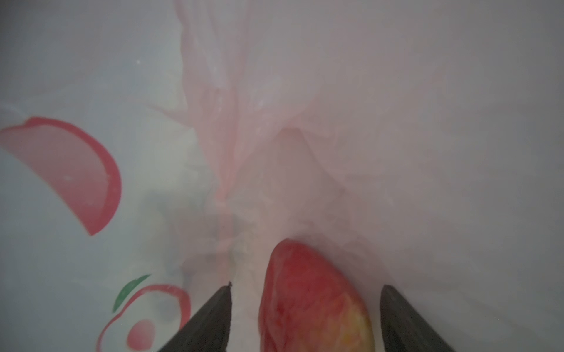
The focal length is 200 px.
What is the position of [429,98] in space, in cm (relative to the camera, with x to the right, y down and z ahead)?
(5.8, -3.3, 8.5)

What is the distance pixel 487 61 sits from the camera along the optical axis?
74mm

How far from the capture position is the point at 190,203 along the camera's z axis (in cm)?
15.3

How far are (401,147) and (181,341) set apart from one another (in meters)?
0.11

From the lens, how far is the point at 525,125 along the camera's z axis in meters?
0.07

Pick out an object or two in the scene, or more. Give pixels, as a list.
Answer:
- red-yellow fake fruit [307, 314]

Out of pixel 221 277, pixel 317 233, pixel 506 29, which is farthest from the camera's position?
pixel 221 277

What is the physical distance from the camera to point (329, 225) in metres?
0.12

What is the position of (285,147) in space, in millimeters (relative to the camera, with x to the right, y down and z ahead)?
(-5, -19, 120)

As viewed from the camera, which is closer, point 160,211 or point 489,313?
point 489,313

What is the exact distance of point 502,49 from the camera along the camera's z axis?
0.235 feet

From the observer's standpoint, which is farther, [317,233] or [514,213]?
[317,233]

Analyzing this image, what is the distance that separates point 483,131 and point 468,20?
41 mm

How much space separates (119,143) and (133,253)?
3.42 inches

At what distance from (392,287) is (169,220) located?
0.16 metres

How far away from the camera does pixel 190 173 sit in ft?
0.50

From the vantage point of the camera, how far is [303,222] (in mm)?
124

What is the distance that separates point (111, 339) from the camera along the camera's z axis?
6.53 inches
